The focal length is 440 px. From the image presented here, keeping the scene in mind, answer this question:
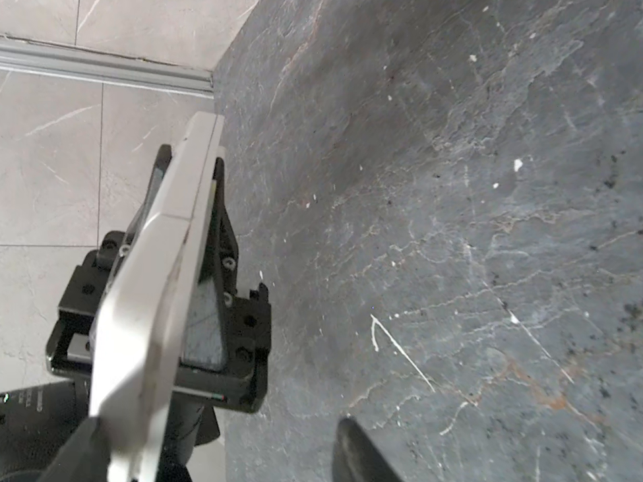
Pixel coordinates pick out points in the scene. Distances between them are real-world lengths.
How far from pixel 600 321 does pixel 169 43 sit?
2.130 ft

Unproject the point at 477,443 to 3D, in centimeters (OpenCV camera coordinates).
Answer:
(8.4, 10.6, 29.7)

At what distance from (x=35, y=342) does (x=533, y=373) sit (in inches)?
23.89

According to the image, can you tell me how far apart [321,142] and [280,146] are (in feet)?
0.28

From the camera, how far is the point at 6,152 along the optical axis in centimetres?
58.1

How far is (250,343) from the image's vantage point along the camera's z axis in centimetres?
20.6

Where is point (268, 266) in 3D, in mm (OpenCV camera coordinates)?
(-67, 26, 527)

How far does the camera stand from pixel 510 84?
0.27 m

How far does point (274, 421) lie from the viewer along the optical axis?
1.679 feet

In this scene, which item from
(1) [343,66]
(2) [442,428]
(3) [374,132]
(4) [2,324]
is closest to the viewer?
(2) [442,428]

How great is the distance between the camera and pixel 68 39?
23.68 inches

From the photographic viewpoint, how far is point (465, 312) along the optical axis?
30.0 cm

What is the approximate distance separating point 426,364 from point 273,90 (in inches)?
13.02

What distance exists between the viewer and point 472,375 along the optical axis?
297 mm

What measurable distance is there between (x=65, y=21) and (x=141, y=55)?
13.7 centimetres

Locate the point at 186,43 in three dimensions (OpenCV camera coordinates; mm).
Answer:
(-218, -300, 660)

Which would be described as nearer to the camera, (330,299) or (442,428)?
(442,428)

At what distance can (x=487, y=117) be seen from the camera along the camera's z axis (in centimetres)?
28.3

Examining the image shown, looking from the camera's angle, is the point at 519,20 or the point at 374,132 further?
the point at 374,132

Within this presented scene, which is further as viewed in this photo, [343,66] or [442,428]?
[343,66]

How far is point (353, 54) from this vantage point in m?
0.39

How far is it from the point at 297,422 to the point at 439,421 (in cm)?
19.2

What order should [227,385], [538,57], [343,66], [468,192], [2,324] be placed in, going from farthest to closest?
[2,324]
[343,66]
[468,192]
[538,57]
[227,385]
